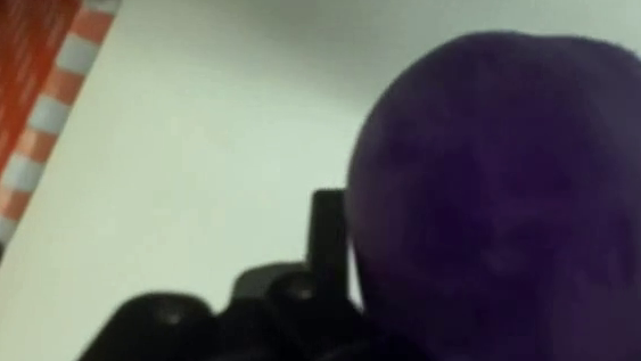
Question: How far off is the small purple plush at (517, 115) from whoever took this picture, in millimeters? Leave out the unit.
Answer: 125

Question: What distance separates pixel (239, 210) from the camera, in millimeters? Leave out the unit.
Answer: 236

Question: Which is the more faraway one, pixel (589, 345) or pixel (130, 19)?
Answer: pixel (130, 19)

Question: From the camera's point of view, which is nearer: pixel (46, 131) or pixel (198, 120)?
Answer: pixel (46, 131)

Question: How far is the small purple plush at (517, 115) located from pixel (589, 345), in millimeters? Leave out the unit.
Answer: 35

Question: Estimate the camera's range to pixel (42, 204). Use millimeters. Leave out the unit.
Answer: 228

